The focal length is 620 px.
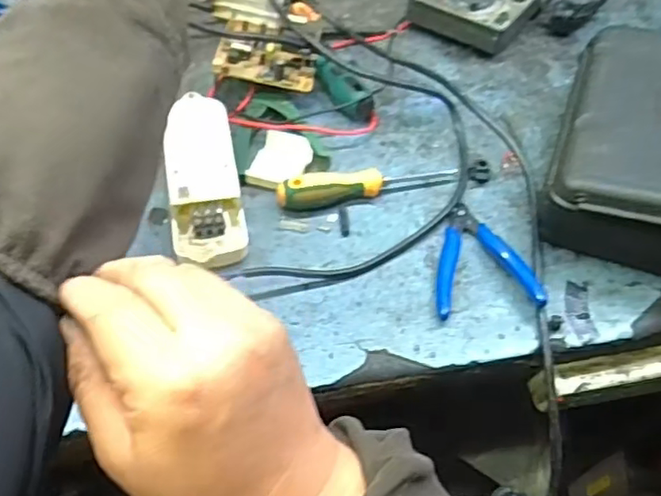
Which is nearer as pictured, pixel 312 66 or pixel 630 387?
pixel 630 387

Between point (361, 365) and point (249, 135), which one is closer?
point (361, 365)

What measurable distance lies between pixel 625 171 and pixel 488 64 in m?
0.251

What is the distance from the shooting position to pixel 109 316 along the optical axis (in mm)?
223

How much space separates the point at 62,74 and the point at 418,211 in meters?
0.337

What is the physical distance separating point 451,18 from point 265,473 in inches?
22.96

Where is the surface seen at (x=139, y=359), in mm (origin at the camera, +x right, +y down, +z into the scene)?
(-68, 40, 211)

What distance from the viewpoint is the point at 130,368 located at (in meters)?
0.210

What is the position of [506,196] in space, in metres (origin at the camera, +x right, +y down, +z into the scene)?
(0.154, -0.041, 0.580)

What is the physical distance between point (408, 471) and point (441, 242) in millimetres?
305

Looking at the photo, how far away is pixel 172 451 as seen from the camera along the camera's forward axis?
20.8cm

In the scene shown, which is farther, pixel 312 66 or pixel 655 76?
pixel 312 66

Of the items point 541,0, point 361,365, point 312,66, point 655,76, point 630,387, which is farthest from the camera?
point 541,0

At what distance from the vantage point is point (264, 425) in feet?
0.747

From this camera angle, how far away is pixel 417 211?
0.563 metres

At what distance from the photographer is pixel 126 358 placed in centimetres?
21.2

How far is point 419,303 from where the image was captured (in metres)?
0.500

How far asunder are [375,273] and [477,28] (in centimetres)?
31.5

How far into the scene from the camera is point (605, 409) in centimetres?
104.1

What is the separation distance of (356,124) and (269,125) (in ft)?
0.285

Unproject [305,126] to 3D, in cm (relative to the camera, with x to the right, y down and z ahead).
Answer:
(-2.6, -11.0, 60.0)

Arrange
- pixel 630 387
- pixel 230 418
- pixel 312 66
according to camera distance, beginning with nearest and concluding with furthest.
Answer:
pixel 230 418 → pixel 630 387 → pixel 312 66

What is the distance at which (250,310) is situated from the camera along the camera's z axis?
25.0 centimetres
